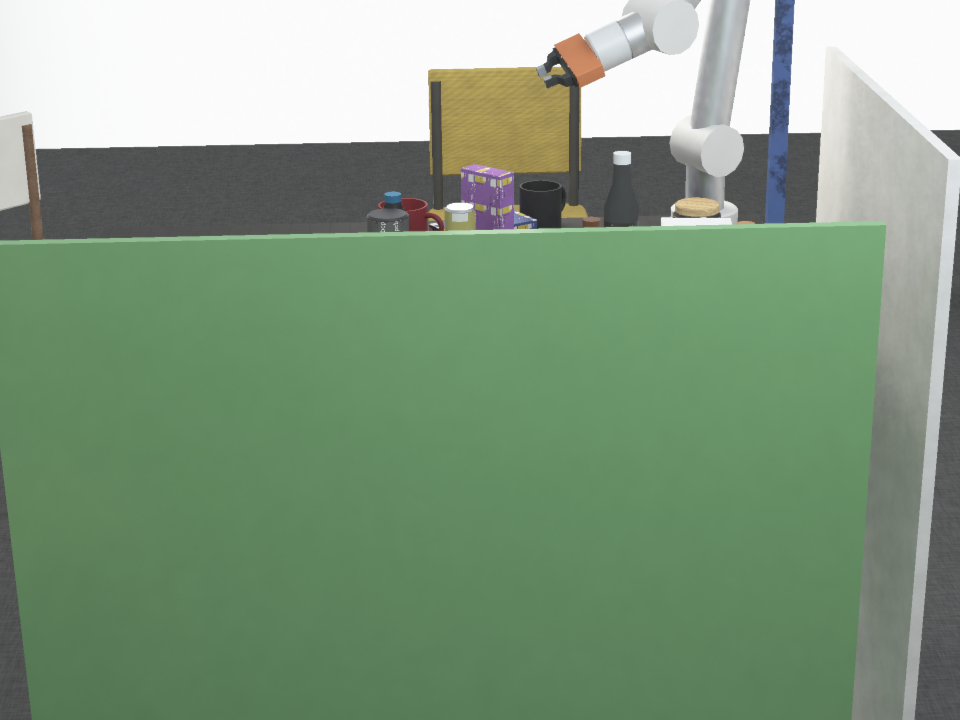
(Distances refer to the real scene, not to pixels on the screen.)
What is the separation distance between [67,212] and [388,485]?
4308 millimetres

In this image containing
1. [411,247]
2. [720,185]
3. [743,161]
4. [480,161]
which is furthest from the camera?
[743,161]

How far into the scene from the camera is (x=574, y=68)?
3.184 m

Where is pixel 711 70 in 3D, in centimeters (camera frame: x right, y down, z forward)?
(42.8, -53.6, 335.7)

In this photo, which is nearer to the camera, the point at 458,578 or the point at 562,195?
the point at 458,578

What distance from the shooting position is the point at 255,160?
24.299 feet

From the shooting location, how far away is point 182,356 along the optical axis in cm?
263.6

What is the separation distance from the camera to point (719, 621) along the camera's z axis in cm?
282.4

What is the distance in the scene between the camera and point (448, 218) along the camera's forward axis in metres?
3.131

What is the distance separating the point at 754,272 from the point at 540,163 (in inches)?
97.27

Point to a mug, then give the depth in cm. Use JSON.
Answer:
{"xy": [543, 202], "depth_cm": 341.3}

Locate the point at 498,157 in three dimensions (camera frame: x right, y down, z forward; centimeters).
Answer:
(5.1, -56.2, 503.2)

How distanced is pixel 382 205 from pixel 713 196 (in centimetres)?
62.7

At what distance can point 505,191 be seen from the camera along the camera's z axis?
3.189 metres

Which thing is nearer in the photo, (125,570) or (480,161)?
(125,570)

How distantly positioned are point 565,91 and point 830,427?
2430mm

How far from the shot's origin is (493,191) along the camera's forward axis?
3.188 metres

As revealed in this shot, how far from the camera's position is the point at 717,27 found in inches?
131.29
